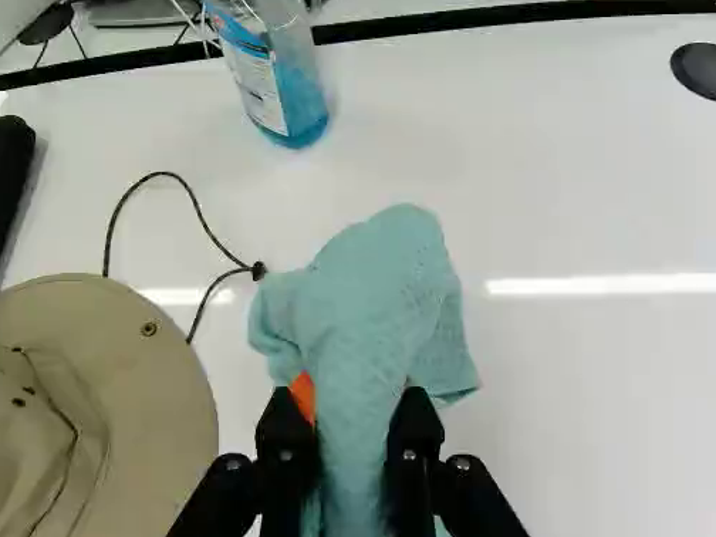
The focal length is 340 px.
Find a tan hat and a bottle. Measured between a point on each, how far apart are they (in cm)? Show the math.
Tan hat: at (50, 441), depth ≈ 22.2 cm
Bottle: at (255, 2), depth ≈ 24.4 cm
Gap across the image ≈ 33.9 cm
Depth gap = 24.4 − 22.2 = 2.2 cm
Straight-line distance = √(gap across the image² + depth gap²) = √(33.9² + 2.2²) = 34.0 cm
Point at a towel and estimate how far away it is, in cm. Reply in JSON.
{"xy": [365, 320], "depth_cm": 11.2}
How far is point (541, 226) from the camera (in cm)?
30.1
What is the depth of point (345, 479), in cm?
10.4
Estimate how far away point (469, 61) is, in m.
0.372
